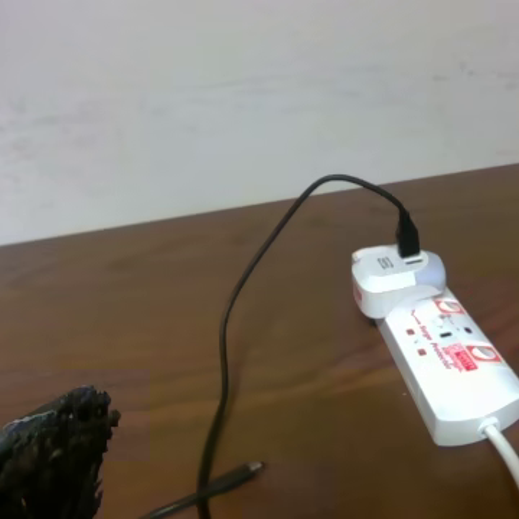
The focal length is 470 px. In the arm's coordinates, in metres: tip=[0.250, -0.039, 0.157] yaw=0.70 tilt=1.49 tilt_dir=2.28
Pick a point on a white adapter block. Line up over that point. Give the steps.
White adapter block: pixel (388, 277)
Spot straight below the gripper: below the picture
Gap right in the picture ≈ 0.028 m
Gap up in the picture ≈ 0.232 m
Picture right, in the arm's axes = (cos(yaw), sin(yaw)) = (cos(0.70), sin(0.70)) = (0.765, 0.644)
Picture up, in the arm's axes = (-sin(yaw), cos(yaw)) = (-0.644, 0.765)
Move = gap right * picture right + gap up * picture up = 0.028 * (0.765, 0.644) + 0.232 * (-0.644, 0.765) = (-0.128, 0.196) m
Goal = tip + move = (0.250, -0.039) + (-0.128, 0.196) = (0.122, 0.157) m
Distance to move = sqrt((-0.128)^2 + 0.196^2) = 0.234 m
Lined up before the move (within 0.02 m)? 0.234 >= 0.02, so no
